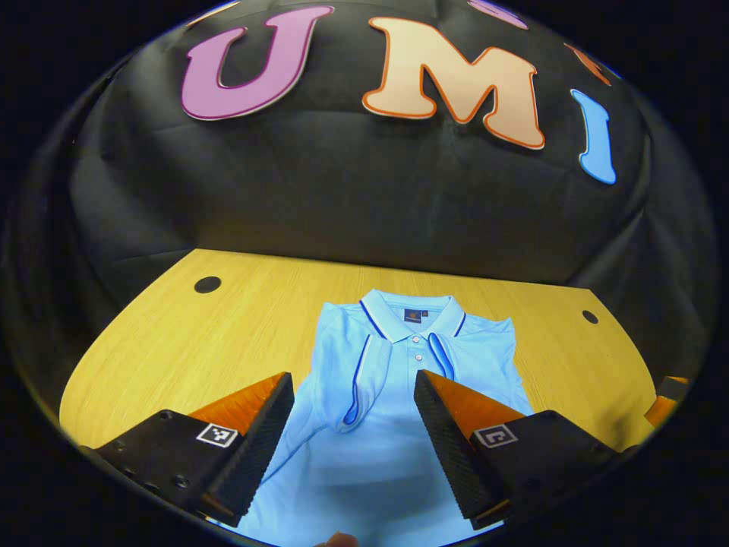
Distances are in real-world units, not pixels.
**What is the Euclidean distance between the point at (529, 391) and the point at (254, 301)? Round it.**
about 0.43m

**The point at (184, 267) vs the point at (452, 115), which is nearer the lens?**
the point at (452, 115)

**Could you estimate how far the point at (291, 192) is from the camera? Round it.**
about 0.38m

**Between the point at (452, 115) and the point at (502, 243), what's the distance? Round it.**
about 0.28m

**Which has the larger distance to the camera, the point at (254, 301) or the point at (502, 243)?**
the point at (502, 243)

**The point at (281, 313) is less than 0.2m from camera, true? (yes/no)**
no

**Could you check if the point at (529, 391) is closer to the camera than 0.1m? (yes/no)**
no

